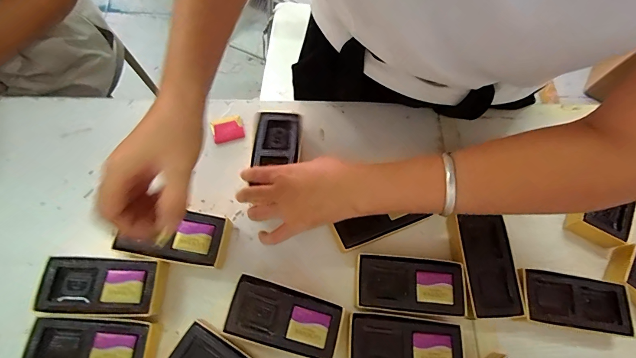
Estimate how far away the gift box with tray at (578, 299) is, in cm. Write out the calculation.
Opposite edges: (523, 293), (630, 311)
Physical span ≈ 11.9 cm
Span in pixels = √((630 - 523)² + (311 - 293)²) = 109 px
Focal length ≈ 340 px
Distance = focal length × physical span / span in pixels = 340 × 11.9 / 109 = 37.1 cm
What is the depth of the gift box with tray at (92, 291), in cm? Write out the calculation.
Opposite edges: (38, 284), (163, 290)
Physical span ≈ 13.2 cm
Span in pixels = √((163 - 38)² + (290 - 284)²) = 125 px
Distance = focal length × physical span / span in pixels = 340 × 13.2 / 125 = 35.9 cm
